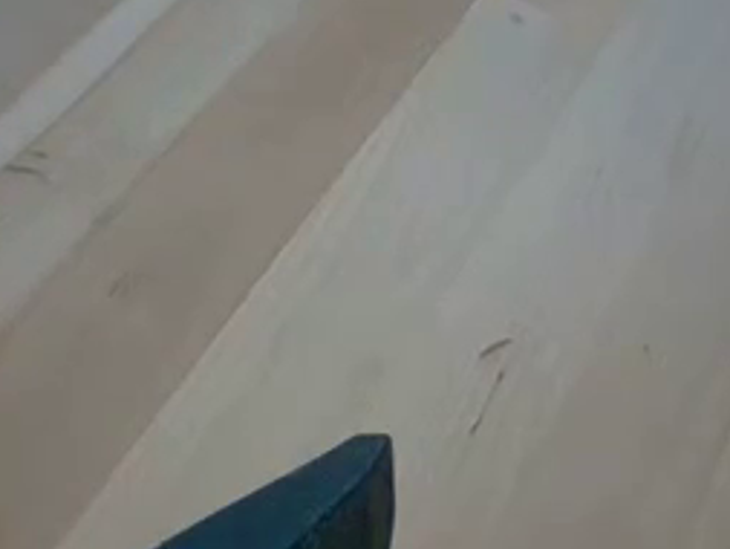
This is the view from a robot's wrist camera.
### Depth of the spot at pixel (111, 348) from the viewer?
267 mm

### Depth of the spot at pixel (7, 379) from the viewer?
262 mm

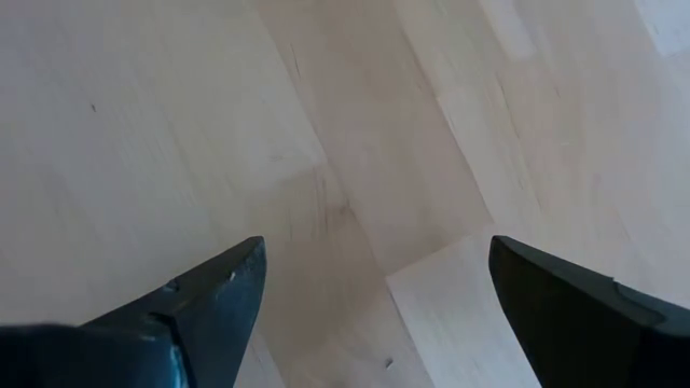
### Depth of the spot at pixel (293, 144) from the viewer?
129 mm

### Depth of the spot at pixel (74, 180) from the viewer?
123 mm

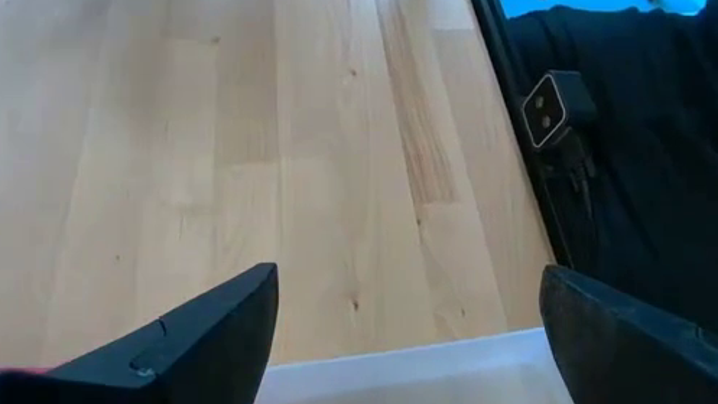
### Depth of the spot at pixel (525, 215) from the viewer?
345 mm

### Depth of the spot at pixel (256, 218) from the viewer?
322 mm

